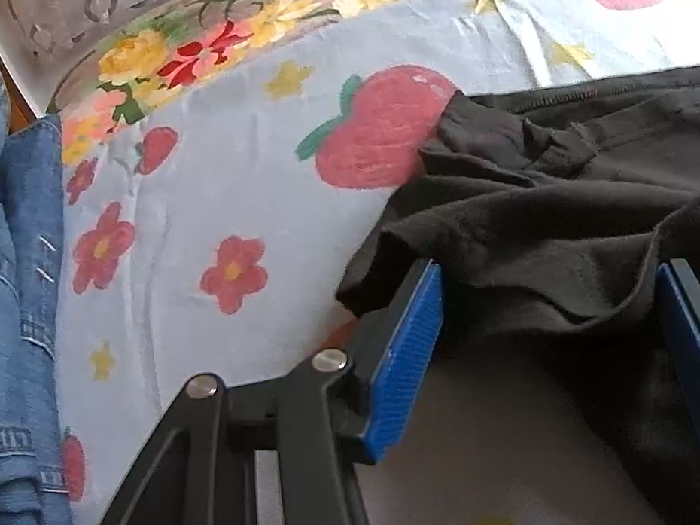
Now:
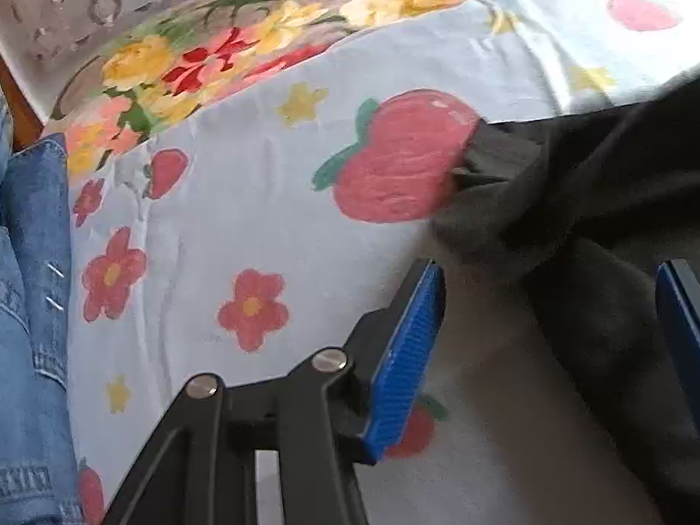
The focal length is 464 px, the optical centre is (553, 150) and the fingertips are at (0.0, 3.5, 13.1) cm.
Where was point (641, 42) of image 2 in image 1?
[620, 20]
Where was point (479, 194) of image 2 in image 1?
[457, 165]
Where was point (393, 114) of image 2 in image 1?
[375, 87]
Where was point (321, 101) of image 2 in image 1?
[308, 77]
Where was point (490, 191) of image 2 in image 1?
[468, 162]
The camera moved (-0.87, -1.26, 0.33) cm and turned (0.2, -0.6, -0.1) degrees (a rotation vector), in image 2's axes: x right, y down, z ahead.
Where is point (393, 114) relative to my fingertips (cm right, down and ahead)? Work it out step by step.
In image 1: (375, 87)
Lens distortion: too large to triangulate
Estimated depth ~ 21.6 cm
Right of the camera ~ -7.8 cm
Down from the camera ~ -1.8 cm
Offset = (right, down, depth) - fingertips = (-7.8, -1.8, 21.6) - (0.0, 3.5, 13.1) = (-7.8, -5.3, 8.5) cm
Would closing now pinch that exact spot? no
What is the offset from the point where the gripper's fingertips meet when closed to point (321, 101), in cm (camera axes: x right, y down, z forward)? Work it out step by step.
In image 1: (308, 77)
Lens distortion: too large to triangulate
Estimated depth ~ 22.2 cm
Right of the camera ~ -12.2 cm
Down from the camera ~ -2.6 cm
Offset = (right, down, depth) - fingertips = (-12.2, -2.6, 22.2) - (0.0, 3.5, 13.1) = (-12.2, -6.1, 9.1) cm
Would closing now pinch that exact spot? no
